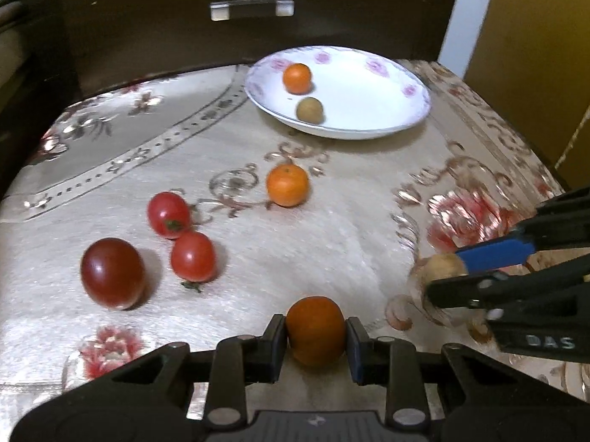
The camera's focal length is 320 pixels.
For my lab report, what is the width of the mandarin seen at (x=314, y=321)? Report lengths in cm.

2.6 cm

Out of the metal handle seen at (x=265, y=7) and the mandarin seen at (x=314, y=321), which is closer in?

the mandarin

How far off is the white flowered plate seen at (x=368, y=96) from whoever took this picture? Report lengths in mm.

304 mm

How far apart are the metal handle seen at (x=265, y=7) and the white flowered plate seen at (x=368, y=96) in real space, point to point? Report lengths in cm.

15.3 cm

